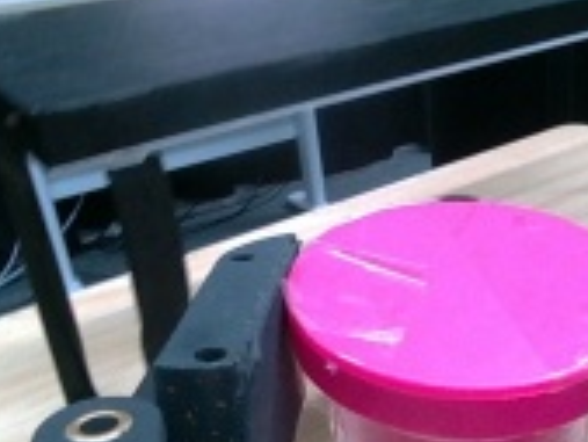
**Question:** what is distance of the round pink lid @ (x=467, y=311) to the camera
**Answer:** That's 7.9 cm.

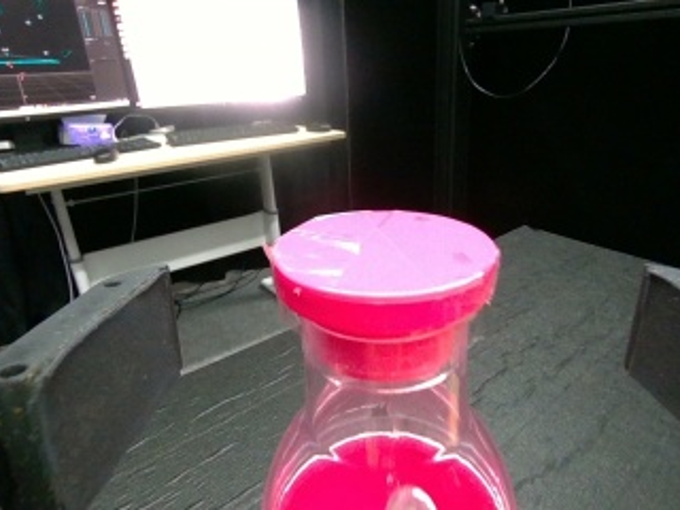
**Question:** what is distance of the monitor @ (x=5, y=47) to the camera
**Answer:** That's 133.1 cm.

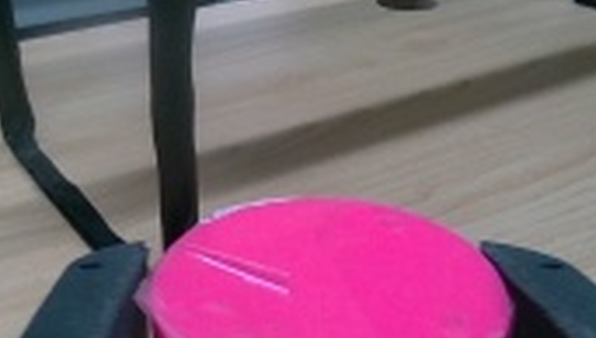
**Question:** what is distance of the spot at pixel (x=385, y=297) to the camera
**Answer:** That's 8.4 cm.

